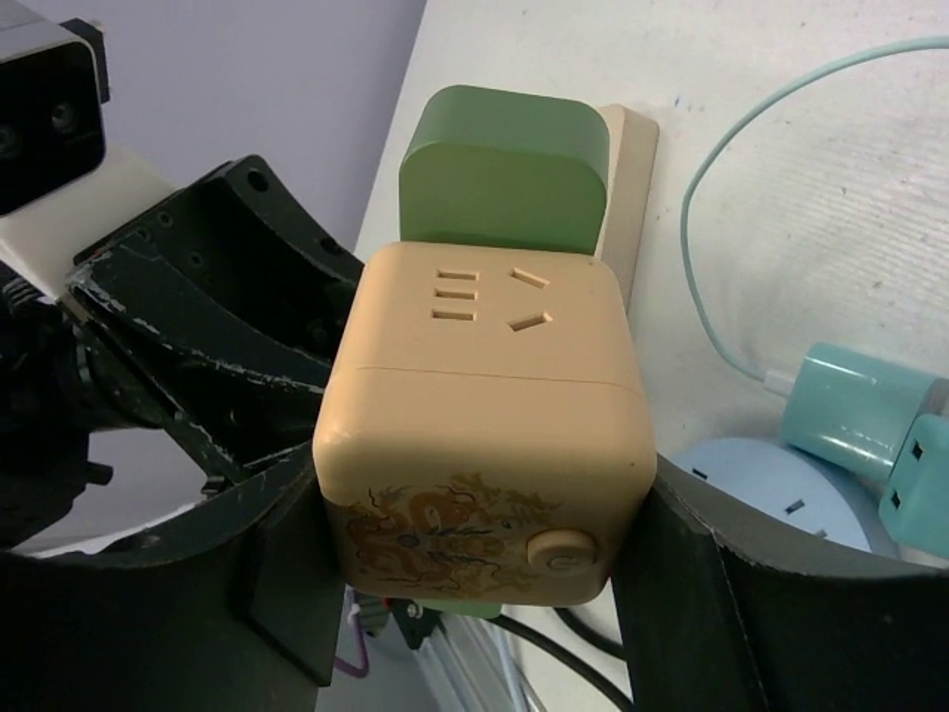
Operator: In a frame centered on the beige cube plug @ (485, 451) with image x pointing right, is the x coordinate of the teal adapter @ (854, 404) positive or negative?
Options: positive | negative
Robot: positive
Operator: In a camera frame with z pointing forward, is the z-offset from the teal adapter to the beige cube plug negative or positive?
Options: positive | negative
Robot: negative
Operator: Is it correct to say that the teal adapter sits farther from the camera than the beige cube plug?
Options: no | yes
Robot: yes
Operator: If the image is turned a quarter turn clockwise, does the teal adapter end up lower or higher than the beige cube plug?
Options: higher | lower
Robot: lower
